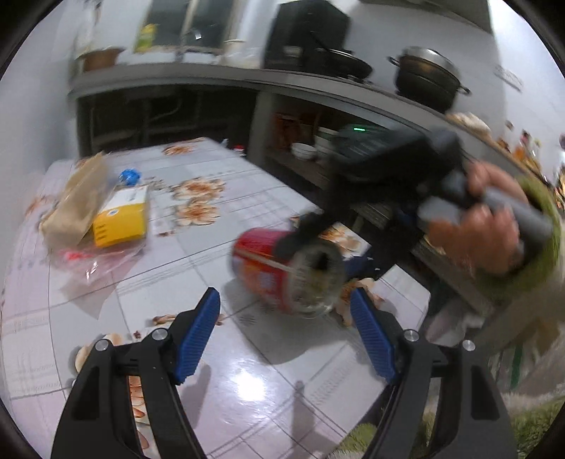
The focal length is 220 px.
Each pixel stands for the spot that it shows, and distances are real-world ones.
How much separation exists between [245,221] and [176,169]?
0.243m

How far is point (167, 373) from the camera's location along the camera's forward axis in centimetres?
5.0

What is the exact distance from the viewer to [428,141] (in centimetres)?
10.2

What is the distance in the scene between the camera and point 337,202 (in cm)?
12.4

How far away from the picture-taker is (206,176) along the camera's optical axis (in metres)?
0.422

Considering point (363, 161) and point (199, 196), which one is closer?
point (363, 161)

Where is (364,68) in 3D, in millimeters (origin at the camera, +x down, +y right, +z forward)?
(-791, 380, 737)

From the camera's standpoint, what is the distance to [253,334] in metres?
0.187

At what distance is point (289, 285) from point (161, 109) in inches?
54.65

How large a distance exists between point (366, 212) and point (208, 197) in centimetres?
60.6

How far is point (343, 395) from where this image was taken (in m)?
0.151

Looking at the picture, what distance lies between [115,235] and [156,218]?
0.303 feet

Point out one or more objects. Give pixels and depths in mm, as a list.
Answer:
- yellow box (122,221): 198 mm
- table cover (254,381): 151 mm

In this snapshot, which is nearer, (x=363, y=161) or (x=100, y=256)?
(x=363, y=161)

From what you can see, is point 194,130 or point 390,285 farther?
point 194,130

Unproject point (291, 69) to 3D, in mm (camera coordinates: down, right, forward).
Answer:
(-980, 46, 992)

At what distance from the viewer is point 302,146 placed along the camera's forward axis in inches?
38.74

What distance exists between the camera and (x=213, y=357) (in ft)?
0.523
